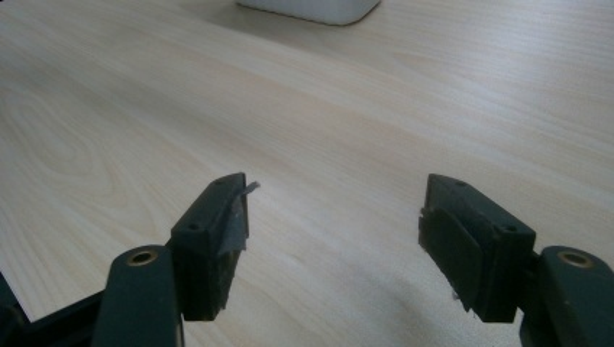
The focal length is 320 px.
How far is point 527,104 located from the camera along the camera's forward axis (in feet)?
0.605

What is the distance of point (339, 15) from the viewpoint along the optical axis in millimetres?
250

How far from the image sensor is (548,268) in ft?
0.199

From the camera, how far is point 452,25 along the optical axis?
0.794 ft

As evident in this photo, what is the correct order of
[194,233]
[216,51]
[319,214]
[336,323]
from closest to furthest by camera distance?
[194,233], [336,323], [319,214], [216,51]

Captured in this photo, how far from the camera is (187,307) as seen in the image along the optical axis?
70 mm

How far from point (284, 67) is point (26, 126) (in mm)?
201

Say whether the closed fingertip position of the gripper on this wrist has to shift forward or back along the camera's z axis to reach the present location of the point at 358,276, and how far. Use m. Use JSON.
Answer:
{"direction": "forward", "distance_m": 0.027}

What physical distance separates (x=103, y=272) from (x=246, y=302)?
3.05 inches

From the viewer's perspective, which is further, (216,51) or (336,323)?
(216,51)

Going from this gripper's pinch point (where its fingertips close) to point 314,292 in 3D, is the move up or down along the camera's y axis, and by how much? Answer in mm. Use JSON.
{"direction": "down", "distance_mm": 46}

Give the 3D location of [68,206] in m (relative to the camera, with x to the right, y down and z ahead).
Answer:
(-0.141, 0.019, 0.185)

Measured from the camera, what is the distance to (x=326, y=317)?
5.16 inches

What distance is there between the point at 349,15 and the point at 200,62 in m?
0.127

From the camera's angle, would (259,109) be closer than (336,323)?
No

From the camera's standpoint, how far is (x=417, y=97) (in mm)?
200

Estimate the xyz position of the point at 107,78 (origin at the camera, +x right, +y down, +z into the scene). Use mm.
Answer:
(-167, -79, 262)

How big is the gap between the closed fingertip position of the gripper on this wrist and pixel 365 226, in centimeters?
4.9

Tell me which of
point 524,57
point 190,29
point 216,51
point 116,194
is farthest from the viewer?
point 190,29

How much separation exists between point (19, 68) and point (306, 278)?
1.115ft

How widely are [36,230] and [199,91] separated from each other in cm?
13.2

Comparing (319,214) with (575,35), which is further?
(575,35)

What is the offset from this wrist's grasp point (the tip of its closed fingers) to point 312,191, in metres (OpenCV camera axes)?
(-0.006, 0.003, 0.056)

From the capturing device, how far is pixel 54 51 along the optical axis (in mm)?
305

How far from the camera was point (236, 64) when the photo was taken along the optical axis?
0.249 meters

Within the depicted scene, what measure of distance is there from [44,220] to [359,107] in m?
0.200

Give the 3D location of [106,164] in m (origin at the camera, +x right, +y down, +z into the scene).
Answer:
(-0.129, -0.006, 0.202)
